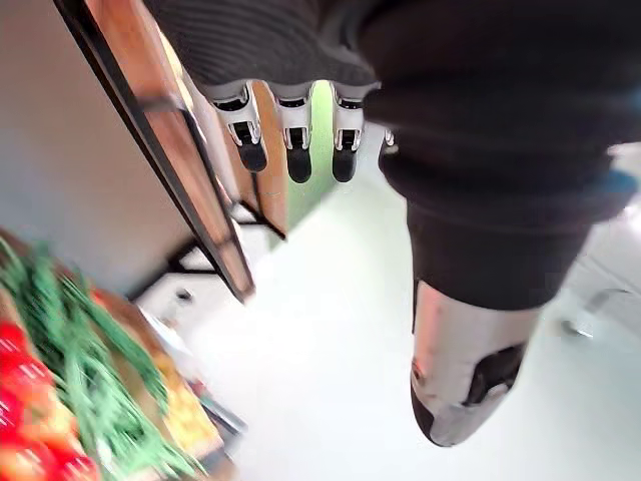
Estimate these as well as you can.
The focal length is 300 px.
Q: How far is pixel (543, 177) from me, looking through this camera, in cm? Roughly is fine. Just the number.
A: 5
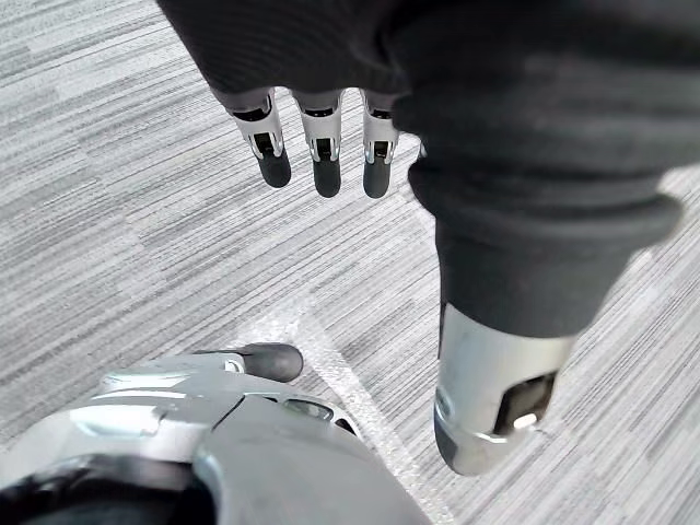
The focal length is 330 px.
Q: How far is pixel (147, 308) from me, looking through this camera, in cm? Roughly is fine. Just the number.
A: 55
